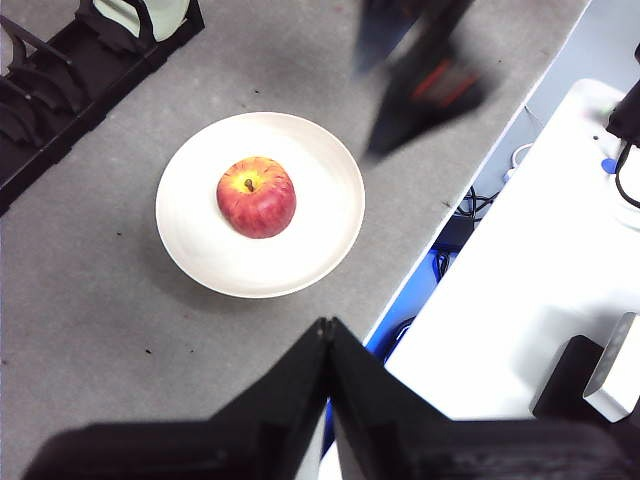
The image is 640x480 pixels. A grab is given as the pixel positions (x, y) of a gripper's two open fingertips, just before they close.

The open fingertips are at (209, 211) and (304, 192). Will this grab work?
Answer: Yes

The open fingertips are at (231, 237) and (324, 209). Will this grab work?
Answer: No

